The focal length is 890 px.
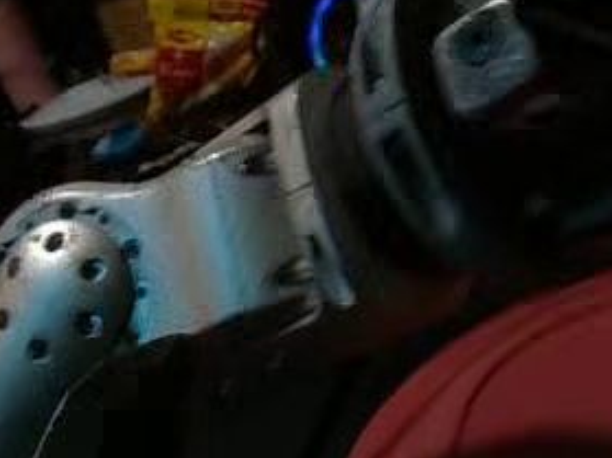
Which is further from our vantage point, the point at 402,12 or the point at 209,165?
the point at 209,165

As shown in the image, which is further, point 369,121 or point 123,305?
point 123,305

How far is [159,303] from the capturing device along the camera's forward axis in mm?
205

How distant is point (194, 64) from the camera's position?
3.077 ft

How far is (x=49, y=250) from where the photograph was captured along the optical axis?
21.2 centimetres

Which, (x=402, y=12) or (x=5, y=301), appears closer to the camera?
(x=402, y=12)

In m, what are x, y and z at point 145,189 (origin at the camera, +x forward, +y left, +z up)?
(0.207, 0.036, 0.009)

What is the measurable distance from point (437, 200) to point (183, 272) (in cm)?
6.9

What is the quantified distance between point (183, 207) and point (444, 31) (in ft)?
0.264

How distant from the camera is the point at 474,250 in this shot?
157mm

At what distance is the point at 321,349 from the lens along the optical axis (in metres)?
0.201

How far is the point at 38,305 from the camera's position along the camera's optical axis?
0.686 ft

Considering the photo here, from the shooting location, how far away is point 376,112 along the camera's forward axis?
0.155m

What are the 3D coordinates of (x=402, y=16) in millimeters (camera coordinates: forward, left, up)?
(150, -16, 36)

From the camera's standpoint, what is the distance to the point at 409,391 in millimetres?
322

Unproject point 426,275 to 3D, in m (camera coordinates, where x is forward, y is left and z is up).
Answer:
(0.178, -0.024, -0.009)

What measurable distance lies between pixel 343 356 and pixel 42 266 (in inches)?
2.83

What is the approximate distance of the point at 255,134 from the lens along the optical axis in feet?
0.643

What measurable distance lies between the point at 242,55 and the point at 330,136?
30.25 inches

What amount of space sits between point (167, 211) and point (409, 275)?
0.191ft

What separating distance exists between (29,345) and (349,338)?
0.246 feet
